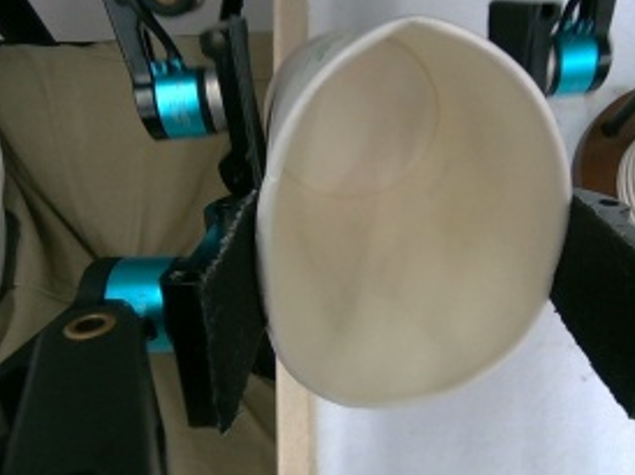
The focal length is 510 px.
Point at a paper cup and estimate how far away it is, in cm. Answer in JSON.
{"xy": [415, 191], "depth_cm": 15.0}
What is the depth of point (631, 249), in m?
0.080
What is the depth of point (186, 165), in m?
0.352
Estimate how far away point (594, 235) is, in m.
0.091
